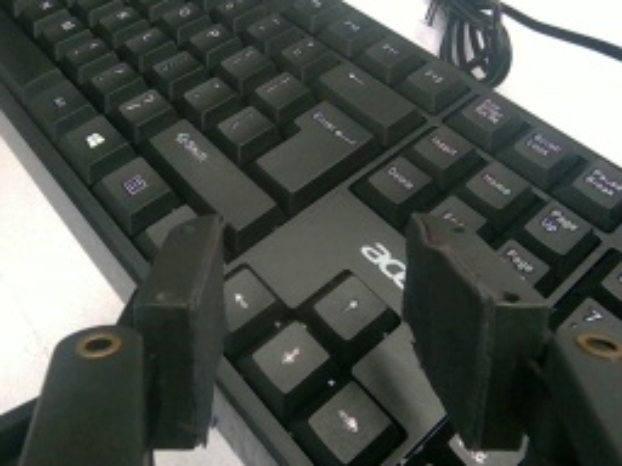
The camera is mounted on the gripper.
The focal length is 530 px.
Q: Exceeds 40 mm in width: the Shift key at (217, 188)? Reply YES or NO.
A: NO
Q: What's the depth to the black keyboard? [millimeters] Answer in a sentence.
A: From the lens, the black keyboard is about 172 mm away.
